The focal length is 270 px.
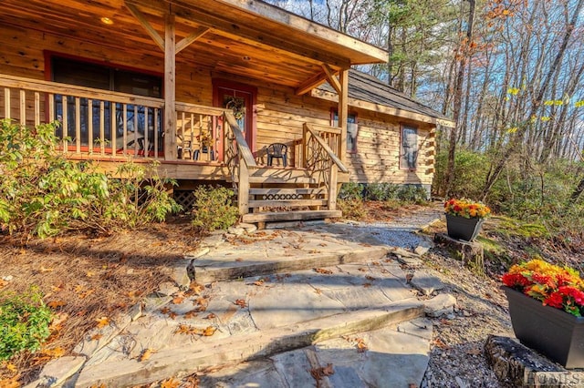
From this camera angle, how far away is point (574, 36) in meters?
9.88

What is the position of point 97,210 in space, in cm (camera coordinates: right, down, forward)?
(-236, 20, 330)

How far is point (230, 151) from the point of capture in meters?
4.78

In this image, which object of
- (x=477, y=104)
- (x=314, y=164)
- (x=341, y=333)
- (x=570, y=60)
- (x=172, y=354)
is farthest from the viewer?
(x=477, y=104)

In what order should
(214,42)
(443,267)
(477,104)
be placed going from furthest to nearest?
1. (477,104)
2. (214,42)
3. (443,267)

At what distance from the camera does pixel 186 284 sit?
2.41 meters

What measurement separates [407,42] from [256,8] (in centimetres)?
1186

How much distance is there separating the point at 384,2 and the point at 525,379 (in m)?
14.2

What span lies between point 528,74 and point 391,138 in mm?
8250

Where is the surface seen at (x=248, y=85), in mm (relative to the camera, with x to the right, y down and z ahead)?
(-1035, -2603, 6508)

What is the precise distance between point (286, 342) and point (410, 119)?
29.6 feet

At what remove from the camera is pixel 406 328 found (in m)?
2.21

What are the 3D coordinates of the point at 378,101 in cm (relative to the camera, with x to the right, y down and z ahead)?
(255, -274, 808)

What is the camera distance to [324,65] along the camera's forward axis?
532cm

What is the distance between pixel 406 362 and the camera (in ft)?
5.83

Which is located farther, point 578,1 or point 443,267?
point 578,1

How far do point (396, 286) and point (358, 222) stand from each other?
7.80 feet

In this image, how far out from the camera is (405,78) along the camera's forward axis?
51.3 ft

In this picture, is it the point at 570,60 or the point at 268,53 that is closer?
the point at 268,53

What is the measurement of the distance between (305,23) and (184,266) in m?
4.13

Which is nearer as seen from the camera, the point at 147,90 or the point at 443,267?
the point at 443,267

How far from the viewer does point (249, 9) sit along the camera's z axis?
3.93m

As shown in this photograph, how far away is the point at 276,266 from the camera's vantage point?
9.16 ft
